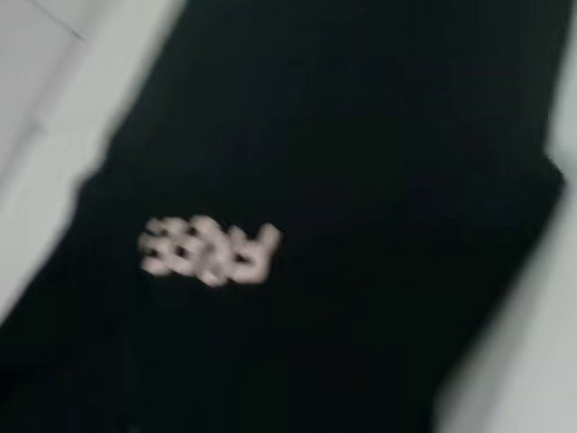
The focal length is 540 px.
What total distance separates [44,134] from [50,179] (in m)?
0.110

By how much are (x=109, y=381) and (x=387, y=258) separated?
27.4cm

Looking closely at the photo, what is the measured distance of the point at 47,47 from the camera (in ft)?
2.932

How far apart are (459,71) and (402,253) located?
15.0 cm

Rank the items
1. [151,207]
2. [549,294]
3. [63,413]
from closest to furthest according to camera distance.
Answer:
[549,294]
[63,413]
[151,207]

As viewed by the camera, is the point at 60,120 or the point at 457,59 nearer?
the point at 457,59

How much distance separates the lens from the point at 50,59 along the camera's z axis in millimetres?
897

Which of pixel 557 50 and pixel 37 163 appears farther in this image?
pixel 37 163

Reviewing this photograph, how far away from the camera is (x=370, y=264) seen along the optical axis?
1.194 feet

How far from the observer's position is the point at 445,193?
0.356 metres

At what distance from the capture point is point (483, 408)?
0.898 feet

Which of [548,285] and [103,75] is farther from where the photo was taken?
[103,75]

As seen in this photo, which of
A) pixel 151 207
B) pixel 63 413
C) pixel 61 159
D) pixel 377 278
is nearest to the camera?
pixel 377 278

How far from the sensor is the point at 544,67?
0.360 meters

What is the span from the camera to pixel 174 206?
1.831 ft

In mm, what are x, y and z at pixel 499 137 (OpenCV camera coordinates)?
(132, -52, 353)

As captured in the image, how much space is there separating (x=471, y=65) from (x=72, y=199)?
53.8 cm

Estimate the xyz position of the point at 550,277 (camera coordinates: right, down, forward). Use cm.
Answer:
(13.3, 3.1, 28.7)

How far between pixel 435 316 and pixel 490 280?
0.037 m

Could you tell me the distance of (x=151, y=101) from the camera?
2.389 ft

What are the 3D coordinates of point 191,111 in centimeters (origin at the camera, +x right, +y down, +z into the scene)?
(-12.0, -12.5, 64.4)

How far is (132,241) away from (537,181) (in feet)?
1.325

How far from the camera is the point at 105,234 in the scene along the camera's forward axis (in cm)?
61.6
